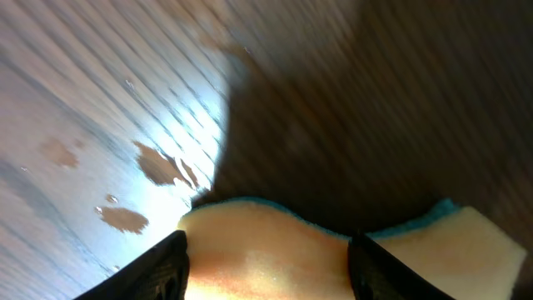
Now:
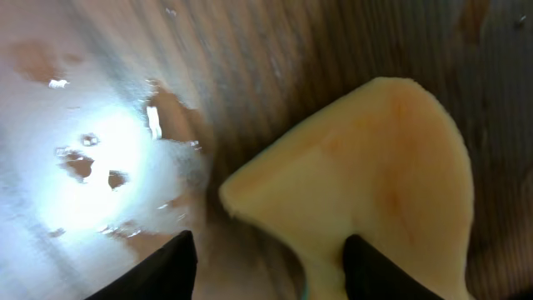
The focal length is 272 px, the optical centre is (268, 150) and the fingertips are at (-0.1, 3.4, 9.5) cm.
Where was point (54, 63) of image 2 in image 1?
[70, 149]
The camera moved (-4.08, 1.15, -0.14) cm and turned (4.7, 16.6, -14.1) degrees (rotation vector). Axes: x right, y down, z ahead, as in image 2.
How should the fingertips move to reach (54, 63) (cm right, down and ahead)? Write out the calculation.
Match in image 1: (70, 149)
Lens distortion: small
With the camera's turn undone = (70, 149) rotated by (-4.7, -16.6, 14.1) degrees = (-80, 99)
Disparity in x = -80 - 54 = -134 px
Pixels from centre = -80 - 268 = -348 px
Depth = (focal length × move right - pixels from centre × move ahead) / disparity = (272 × (-4.08) - (-348) × (-0.14)) / (-134) = (-1109.76 - 48.72) / (-134) = -1158.48 / (-134) = 8.6 cm
Right of the camera = (x - centre x) × depth / focal length = (54 - 268) × 8.6 / 272 = -6.8 cm
Down from the camera = (y - centre y) × depth / focal length = (63 - 150) × 8.6 / 272 = -2.8 cm
Offset = (right, down, depth) - fingertips = (-6.8, -2.8, 8.6) - (-0.1, 3.4, 9.5) = (-6.7, -6.2, -0.9) cm
Between the fingers? no
